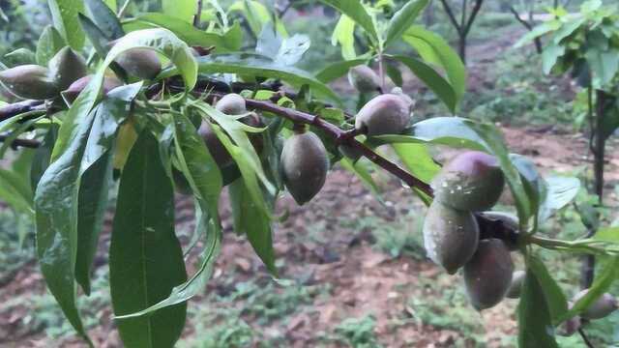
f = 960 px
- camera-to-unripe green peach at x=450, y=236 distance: 44 cm
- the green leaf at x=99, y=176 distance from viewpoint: 48 cm
